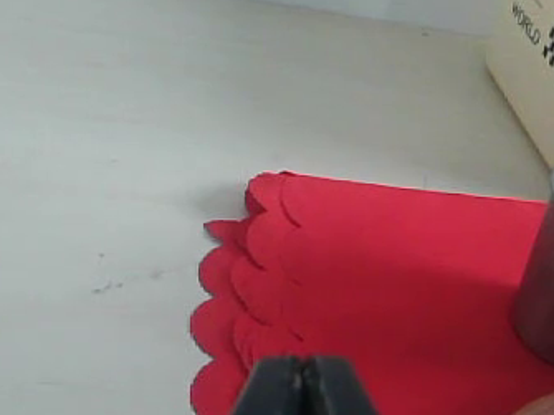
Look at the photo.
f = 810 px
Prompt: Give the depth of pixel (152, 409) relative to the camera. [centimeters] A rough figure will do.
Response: 31 cm

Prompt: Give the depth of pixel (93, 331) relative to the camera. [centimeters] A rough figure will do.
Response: 34 cm

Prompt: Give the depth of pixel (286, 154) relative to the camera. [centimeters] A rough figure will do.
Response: 48 cm

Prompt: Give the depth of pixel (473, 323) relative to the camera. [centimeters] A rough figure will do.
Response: 38 cm

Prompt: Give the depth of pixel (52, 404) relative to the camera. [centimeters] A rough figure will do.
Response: 31 cm

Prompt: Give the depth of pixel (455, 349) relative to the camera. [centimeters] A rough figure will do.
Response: 37 cm

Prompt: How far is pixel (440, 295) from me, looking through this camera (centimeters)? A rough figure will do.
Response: 39 cm

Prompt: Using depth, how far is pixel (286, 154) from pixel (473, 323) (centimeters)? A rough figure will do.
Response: 15 cm

